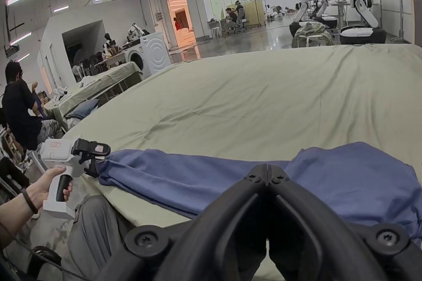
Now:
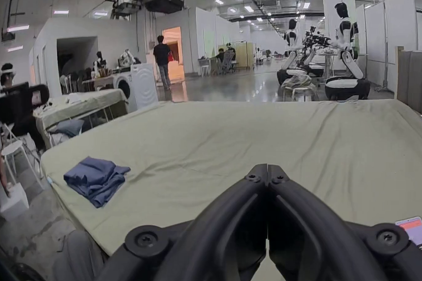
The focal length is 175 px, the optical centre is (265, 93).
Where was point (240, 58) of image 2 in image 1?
[250, 16]
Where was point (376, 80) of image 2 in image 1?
[391, 31]
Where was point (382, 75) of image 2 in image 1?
[398, 25]
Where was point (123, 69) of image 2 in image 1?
[133, 42]
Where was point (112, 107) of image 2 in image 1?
[126, 79]
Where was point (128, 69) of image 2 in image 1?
[138, 41]
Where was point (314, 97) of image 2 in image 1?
[329, 44]
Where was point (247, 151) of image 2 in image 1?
[264, 92]
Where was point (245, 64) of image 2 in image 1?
[256, 22]
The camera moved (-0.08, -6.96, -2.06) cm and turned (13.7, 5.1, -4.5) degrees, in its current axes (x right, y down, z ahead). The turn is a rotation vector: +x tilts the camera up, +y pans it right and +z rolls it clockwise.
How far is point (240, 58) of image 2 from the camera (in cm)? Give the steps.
In image 1: (250, 16)
Lens distortion: too large to triangulate
Estimated depth ≈ 820.8 cm
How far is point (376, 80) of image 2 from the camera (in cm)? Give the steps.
In image 1: (391, 31)
Lens distortion: too large to triangulate
Estimated depth ≈ 341.0 cm
